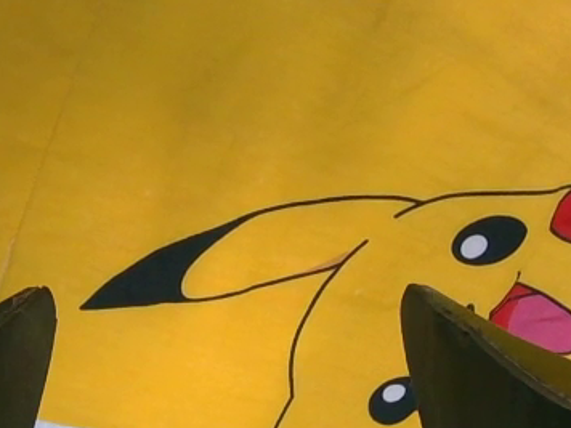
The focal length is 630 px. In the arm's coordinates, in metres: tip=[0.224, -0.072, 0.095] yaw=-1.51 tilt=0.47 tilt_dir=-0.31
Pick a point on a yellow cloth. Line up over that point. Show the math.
Yellow cloth: pixel (201, 32)
Spot straight below the gripper: (186, 180)
Offset right in the image ≈ 0.006 m
Offset up in the image ≈ 0.051 m
Image right, in the arm's axes = (cos(yaw), sin(yaw)) = (cos(-1.51), sin(-1.51)) = (0.061, -0.998)
Image up, in the arm's axes = (-sin(yaw), cos(yaw)) = (0.998, 0.061)
Move = offset right × image right + offset up × image up = 0.006 × (0.061, -0.998) + 0.051 × (0.998, 0.061) = (0.051, -0.003) m
Goal = tip + move = (0.224, -0.072) + (0.051, -0.003) = (0.275, -0.075) m
Length of the move = √(0.051² + (-0.003)²) = 0.051 m
Lined up before moving (within 0.02 m)? 0.051 ≥ 0.02, so no
